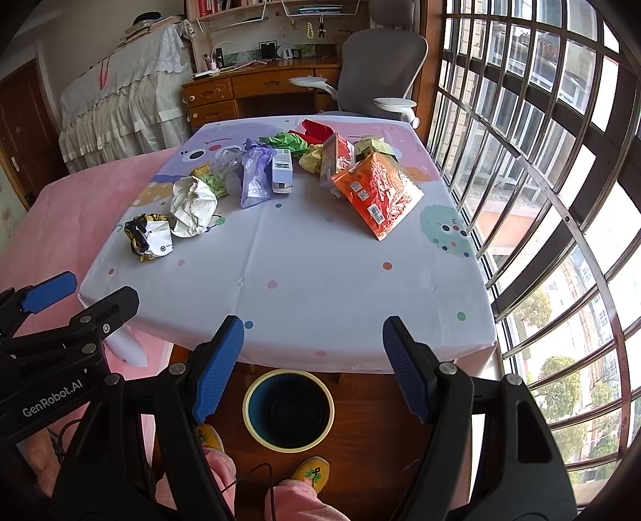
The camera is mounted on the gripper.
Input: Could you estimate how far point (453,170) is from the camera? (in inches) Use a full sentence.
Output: Point (453,170) lies at roughly 38.2 inches from the camera.
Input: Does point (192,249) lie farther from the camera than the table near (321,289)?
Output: Yes.
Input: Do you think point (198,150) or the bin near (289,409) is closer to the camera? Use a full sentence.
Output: Between the bin near (289,409) and point (198,150), the nearer to the camera turns out to be point (198,150).
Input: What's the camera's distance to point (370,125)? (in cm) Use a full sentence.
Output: Point (370,125) lies at roughly 63.1 centimetres from the camera.
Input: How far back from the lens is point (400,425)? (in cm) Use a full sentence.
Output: The distance from the camera to point (400,425) is 70.6 centimetres.
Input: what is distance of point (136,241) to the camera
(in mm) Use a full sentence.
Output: Point (136,241) has a depth from the camera of 318 millimetres.
